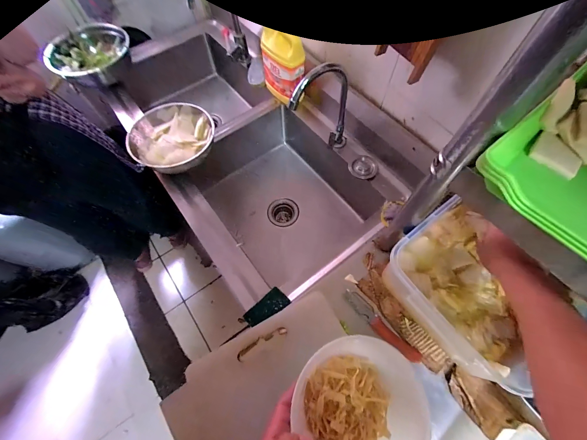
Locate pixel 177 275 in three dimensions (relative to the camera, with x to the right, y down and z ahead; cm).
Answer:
(-64.7, 30.8, 147.1)

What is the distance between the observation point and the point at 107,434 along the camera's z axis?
3.710 ft

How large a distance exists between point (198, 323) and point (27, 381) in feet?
2.723

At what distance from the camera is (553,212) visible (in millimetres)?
276

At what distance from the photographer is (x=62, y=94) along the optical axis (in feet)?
3.395

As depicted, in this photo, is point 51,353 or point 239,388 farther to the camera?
point 51,353

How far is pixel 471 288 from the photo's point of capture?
0.481 metres

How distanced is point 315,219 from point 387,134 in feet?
1.206

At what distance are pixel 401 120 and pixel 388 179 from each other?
0.162 metres

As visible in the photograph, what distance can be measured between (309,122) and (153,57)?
747 millimetres

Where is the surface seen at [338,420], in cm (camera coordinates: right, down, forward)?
(5.9, 26.1, 34.3)

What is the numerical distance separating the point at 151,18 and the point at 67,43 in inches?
14.50

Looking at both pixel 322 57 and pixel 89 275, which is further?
pixel 89 275

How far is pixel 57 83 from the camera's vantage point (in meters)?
1.013

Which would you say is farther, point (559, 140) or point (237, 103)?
point (237, 103)

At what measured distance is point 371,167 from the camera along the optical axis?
77.9cm

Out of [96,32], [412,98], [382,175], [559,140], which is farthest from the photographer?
[96,32]

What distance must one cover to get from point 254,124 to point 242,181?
210 millimetres

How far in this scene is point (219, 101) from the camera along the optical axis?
1.322 metres

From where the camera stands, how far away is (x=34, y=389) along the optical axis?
1279 mm

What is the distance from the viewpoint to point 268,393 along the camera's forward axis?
1.521 feet

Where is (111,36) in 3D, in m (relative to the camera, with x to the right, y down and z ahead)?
(-0.646, -0.653, 0.935)

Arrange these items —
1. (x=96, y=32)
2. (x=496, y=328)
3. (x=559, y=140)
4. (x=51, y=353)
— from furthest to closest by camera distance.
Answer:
(x=51, y=353)
(x=96, y=32)
(x=496, y=328)
(x=559, y=140)
